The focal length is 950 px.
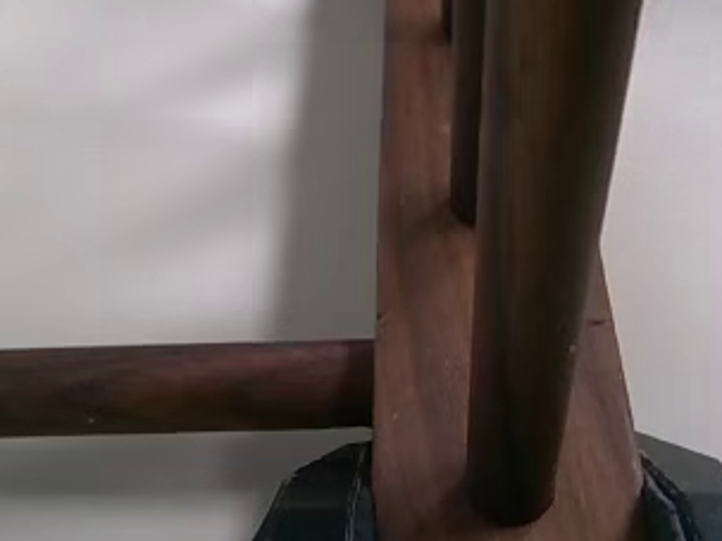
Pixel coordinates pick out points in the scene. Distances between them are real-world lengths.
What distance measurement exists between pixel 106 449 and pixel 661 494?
66 millimetres

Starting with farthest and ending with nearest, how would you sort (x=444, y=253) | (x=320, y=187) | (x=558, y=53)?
(x=320, y=187)
(x=444, y=253)
(x=558, y=53)

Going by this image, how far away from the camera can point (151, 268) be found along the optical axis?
131 millimetres

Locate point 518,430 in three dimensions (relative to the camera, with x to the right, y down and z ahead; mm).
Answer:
(12, 12, 70)

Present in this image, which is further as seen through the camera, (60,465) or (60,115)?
(60,115)

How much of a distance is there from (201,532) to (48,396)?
0.073ft

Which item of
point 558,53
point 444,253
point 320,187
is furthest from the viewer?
point 320,187

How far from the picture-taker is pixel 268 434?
111 mm

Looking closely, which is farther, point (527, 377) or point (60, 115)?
point (60, 115)

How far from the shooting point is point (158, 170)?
5.75 inches

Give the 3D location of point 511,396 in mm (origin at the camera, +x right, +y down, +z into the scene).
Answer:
(11, 9, 68)

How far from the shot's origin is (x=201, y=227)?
13.6 centimetres

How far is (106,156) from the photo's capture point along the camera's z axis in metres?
0.150

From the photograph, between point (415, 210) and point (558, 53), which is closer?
point (558, 53)

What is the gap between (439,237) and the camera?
105 millimetres

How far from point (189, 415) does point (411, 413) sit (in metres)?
0.025

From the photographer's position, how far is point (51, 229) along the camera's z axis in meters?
0.138

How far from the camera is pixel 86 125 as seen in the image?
156 millimetres

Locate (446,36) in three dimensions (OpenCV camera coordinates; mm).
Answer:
(12, -31, 131)

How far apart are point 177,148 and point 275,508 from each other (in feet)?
0.274

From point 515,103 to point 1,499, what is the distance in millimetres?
80

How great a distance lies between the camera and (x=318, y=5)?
0.587 feet

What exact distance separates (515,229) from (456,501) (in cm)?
3.0
